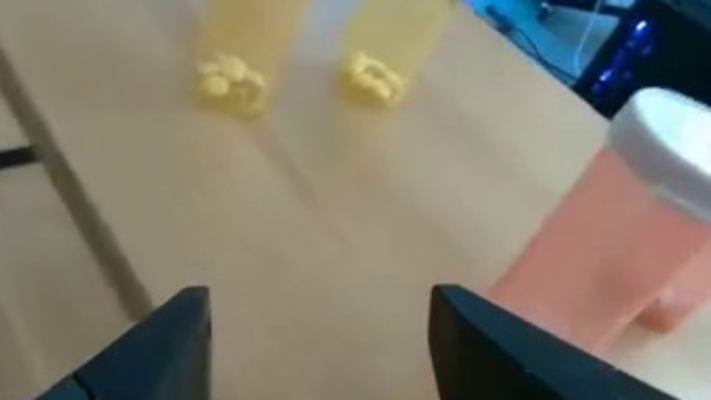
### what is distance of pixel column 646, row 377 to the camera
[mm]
172 mm

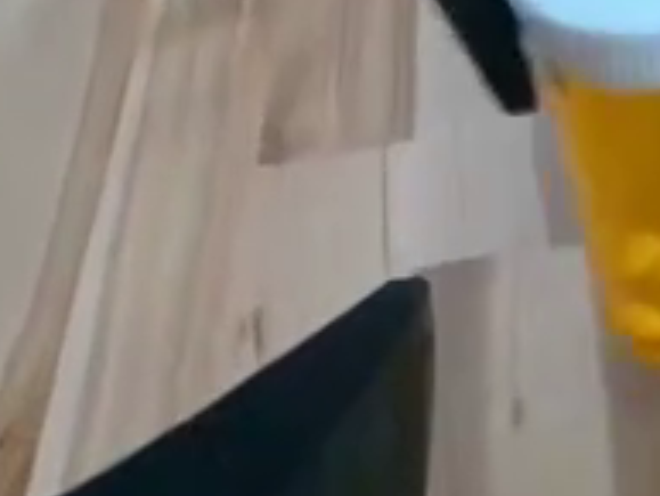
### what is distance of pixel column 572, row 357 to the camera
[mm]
242 mm

